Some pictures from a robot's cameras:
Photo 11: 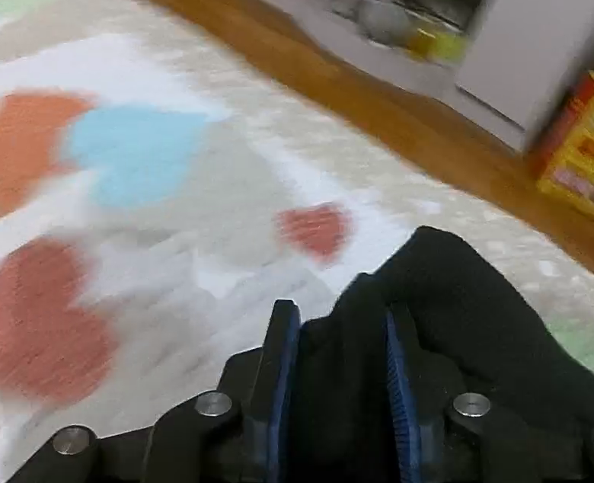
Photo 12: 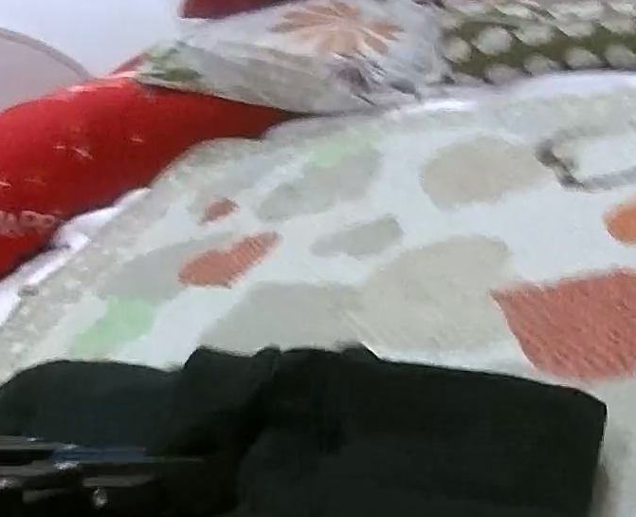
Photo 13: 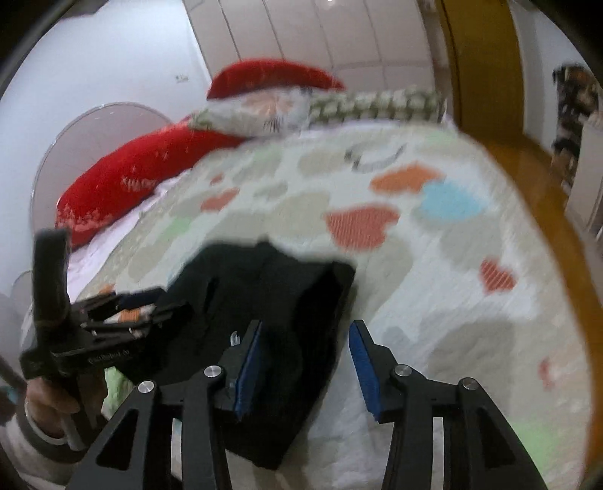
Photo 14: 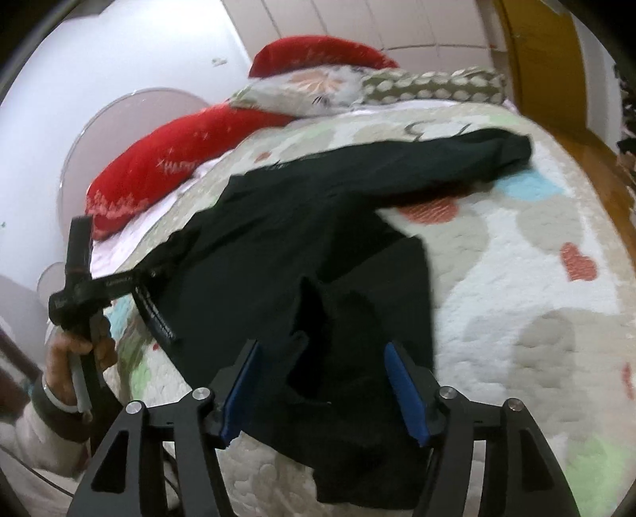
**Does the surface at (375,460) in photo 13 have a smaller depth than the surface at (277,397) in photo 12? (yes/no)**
Yes.

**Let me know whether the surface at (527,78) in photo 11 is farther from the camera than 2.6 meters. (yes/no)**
No.

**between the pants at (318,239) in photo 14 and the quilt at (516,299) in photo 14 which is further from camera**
The pants.

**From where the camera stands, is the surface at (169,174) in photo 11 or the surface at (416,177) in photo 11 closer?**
The surface at (169,174) in photo 11.

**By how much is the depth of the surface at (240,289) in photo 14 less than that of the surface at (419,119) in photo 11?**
1.08 meters.

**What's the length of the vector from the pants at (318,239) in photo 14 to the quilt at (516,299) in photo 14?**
0.16 meters.

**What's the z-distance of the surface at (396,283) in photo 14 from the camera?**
0.16 meters.

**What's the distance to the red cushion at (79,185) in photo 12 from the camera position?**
0.81 meters.

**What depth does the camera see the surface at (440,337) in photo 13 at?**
0.15 meters.

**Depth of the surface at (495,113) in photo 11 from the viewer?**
1.26 meters.

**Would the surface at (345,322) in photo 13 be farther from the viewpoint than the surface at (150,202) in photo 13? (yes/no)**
No.

